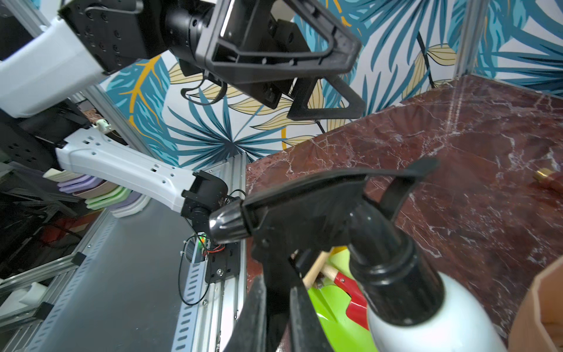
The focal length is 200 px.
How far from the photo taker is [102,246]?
59.4 centimetres

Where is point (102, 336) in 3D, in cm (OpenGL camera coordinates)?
(-34.1, -29.7, -38.6)

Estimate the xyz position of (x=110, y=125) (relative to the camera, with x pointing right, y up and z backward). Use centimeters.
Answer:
(-48.1, 13.0, -57.3)

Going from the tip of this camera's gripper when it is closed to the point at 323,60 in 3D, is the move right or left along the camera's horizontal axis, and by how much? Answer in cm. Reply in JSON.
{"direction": "right", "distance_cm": 2.4}

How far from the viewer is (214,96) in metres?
0.585

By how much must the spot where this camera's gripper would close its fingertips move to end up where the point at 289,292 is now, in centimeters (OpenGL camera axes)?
(0.5, 0.5, 1.4)

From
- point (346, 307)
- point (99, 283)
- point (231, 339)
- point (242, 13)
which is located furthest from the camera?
point (99, 283)

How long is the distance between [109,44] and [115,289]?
1.642 feet

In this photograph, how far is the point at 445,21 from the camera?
1.780ft

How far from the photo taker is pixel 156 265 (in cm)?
46.7

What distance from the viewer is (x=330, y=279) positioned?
0.986 ft

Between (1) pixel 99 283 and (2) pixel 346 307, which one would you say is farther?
(1) pixel 99 283

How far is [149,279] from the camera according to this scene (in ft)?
1.463

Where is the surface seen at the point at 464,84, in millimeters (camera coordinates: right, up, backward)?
(520, 229, -544)

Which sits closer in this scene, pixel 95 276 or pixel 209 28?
pixel 209 28

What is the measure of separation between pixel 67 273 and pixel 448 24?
49.49 inches

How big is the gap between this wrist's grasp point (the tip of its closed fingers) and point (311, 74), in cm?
10.5

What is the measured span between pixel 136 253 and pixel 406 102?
848mm

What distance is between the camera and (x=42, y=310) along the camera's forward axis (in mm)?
472

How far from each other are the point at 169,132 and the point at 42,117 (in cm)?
35.2

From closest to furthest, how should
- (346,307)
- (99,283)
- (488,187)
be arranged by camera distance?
(346,307), (488,187), (99,283)

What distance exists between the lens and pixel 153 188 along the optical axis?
0.345 meters

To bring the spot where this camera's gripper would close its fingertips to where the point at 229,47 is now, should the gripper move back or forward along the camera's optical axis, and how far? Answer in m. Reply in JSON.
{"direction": "forward", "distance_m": 0.018}

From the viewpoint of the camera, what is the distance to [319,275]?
1.037 ft

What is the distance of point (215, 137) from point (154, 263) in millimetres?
375

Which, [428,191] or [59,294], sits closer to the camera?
[428,191]

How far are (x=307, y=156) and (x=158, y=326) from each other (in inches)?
18.82
